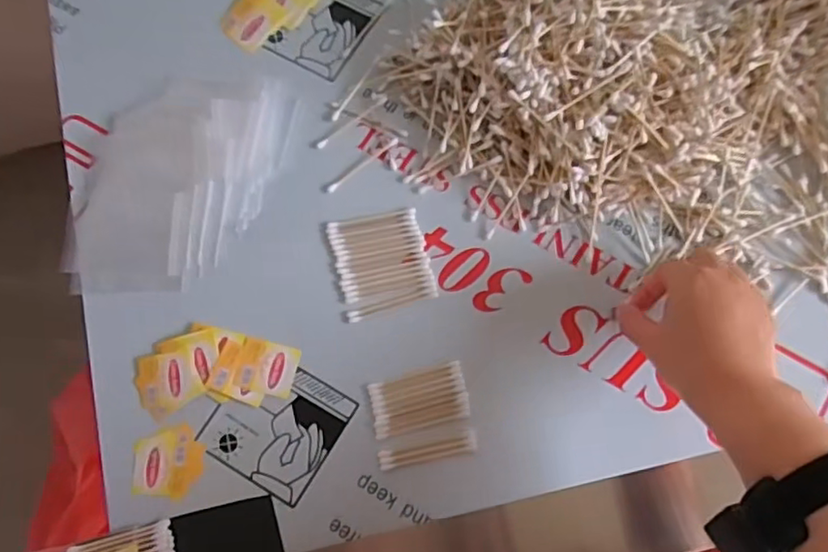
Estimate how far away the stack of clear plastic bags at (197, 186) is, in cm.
50.1
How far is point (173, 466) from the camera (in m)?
0.452
